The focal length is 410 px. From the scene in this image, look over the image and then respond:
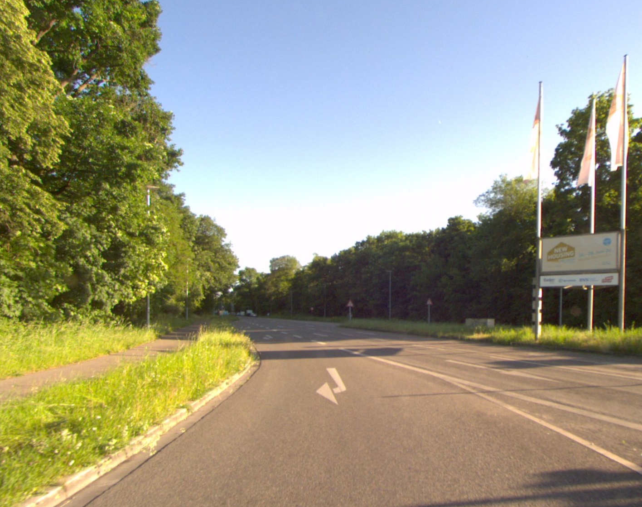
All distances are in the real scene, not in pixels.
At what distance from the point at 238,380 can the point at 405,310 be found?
56147mm

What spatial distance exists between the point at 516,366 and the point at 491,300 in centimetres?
3436

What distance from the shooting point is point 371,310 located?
75.9 meters

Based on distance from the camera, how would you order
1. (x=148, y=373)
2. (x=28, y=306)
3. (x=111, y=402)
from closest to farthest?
(x=111, y=402) → (x=148, y=373) → (x=28, y=306)

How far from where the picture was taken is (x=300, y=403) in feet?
26.0

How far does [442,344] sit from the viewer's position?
18.9 metres

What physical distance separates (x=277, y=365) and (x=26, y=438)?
8654mm

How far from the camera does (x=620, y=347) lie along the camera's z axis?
11.6 metres

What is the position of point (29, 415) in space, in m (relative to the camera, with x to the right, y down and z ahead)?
(-3.92, 2.28, 6.28)

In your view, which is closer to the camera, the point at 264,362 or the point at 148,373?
the point at 148,373

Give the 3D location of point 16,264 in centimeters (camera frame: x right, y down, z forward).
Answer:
(-1099, 64, 1796)

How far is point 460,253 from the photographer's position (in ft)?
177

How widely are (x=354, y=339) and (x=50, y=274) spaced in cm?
1434

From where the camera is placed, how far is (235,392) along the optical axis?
946 centimetres

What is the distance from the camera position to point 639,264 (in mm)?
27167

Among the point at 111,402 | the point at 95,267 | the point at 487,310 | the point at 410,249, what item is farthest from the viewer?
the point at 410,249

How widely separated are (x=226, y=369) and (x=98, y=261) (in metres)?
11.3

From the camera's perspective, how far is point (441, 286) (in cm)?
5178

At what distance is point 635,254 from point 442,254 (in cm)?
3641

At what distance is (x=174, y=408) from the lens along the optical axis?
22.5 ft

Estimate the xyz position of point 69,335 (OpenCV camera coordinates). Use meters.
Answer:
(-7.68, 2.72, 14.49)

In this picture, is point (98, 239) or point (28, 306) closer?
point (28, 306)

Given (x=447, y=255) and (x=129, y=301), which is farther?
(x=447, y=255)
